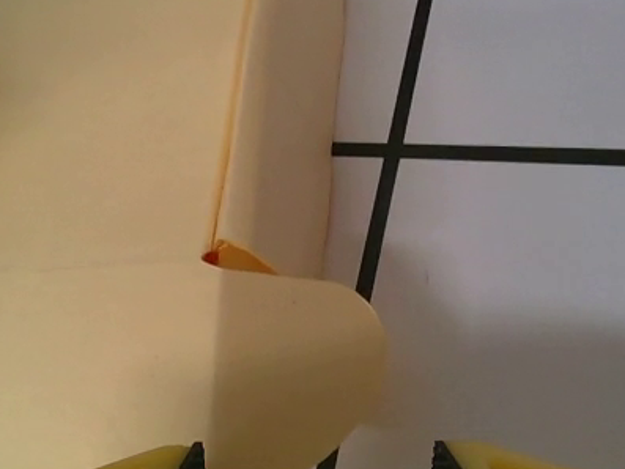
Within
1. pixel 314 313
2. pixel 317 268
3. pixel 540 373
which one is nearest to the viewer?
pixel 314 313

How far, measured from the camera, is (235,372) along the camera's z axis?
9.4 cm

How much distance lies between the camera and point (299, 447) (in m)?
0.09

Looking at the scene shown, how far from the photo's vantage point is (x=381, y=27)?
164mm

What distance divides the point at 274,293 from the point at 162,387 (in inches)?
0.90

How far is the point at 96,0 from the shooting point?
146 mm

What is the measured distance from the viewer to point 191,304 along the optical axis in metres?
0.10

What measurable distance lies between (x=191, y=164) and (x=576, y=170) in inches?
3.12

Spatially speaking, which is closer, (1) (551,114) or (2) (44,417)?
(2) (44,417)

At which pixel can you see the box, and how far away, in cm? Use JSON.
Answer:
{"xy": [71, 147], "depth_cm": 13.1}

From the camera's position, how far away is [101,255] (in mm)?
116

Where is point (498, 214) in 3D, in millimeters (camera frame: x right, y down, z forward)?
(40, -4, 133)

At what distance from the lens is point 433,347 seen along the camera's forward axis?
128 millimetres

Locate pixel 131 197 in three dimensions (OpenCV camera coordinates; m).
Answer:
(-0.035, -0.007, 0.119)

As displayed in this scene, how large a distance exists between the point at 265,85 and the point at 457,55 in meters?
0.06

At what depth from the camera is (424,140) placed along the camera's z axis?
0.481 ft

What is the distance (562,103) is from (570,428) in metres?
0.07

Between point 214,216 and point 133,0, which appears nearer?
point 214,216
